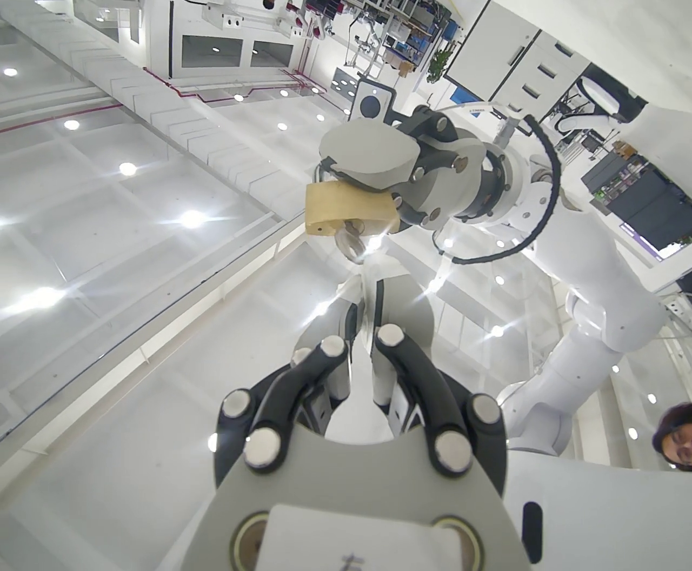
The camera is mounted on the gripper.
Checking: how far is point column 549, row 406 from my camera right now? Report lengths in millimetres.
495 millimetres

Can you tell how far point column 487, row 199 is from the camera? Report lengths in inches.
11.6 inches

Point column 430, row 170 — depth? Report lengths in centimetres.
22.2 centimetres

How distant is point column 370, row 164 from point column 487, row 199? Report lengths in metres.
0.179 metres

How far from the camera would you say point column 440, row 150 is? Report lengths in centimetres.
22.0 centimetres

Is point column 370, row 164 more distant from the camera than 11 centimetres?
Yes

